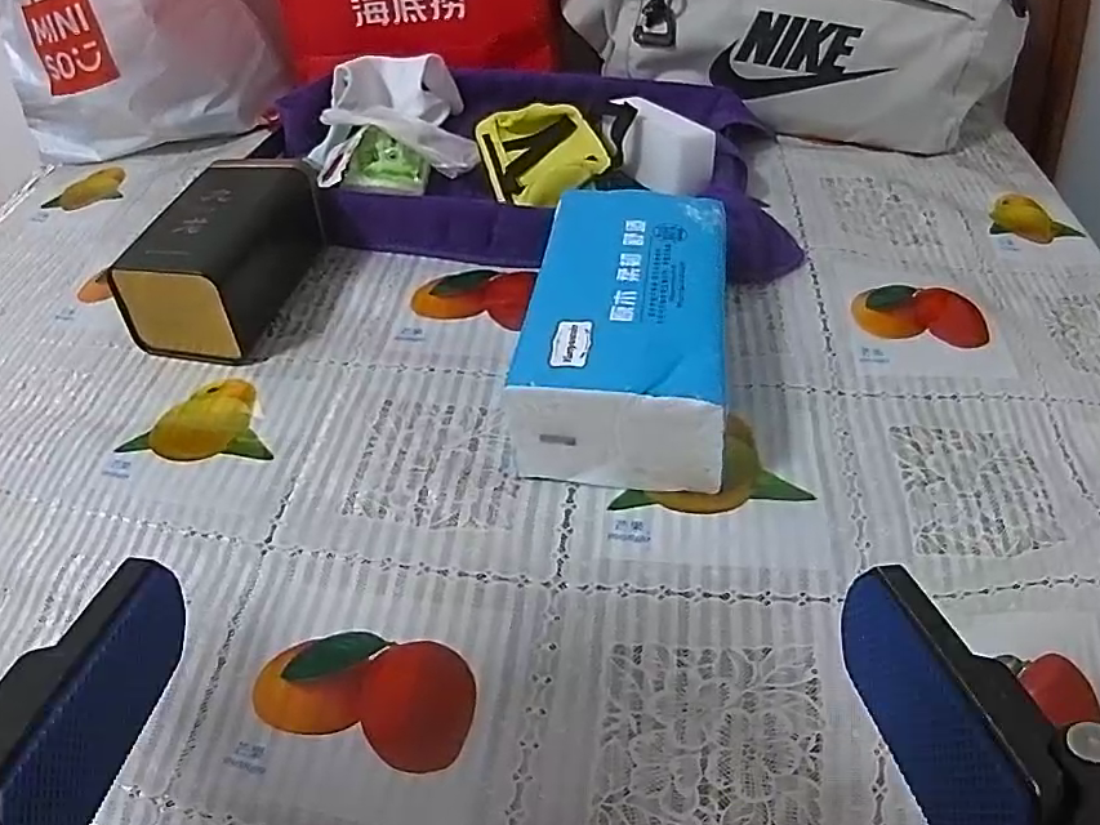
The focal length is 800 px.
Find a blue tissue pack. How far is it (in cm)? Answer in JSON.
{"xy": [615, 387], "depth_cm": 30.6}
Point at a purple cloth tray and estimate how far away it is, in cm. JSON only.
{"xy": [458, 224], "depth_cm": 46.8}
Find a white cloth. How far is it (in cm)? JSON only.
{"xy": [401, 96], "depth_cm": 59.5}
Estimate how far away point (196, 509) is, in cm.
33.9
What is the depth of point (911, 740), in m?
0.083
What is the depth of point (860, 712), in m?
0.242
